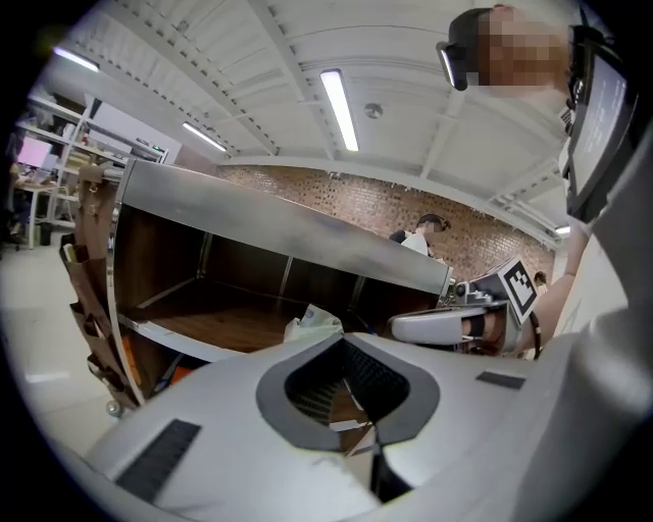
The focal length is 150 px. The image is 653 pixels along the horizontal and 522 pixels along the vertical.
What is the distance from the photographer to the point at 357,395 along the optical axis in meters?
0.085

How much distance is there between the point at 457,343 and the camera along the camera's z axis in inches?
4.52

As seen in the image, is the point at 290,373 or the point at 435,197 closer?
the point at 290,373

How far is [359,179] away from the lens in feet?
10.264

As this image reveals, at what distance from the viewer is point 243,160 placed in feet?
11.508

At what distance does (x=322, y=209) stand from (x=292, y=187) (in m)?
1.021

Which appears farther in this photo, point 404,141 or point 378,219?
point 378,219

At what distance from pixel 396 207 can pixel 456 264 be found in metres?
1.716

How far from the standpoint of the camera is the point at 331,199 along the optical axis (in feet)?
10.674

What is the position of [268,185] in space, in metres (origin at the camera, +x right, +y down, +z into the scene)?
(-1.673, -2.012, 3.549)

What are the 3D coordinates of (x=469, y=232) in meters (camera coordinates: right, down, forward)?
(2.864, -0.639, 2.613)

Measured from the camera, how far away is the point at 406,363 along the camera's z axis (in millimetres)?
66

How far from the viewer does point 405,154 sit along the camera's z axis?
2375 mm

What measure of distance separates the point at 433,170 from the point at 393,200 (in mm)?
1022

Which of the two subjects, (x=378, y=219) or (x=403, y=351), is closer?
(x=403, y=351)

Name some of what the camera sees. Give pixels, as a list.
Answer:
- packet (311,324)

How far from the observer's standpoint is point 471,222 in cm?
259.8

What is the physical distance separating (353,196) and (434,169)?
5.716ft
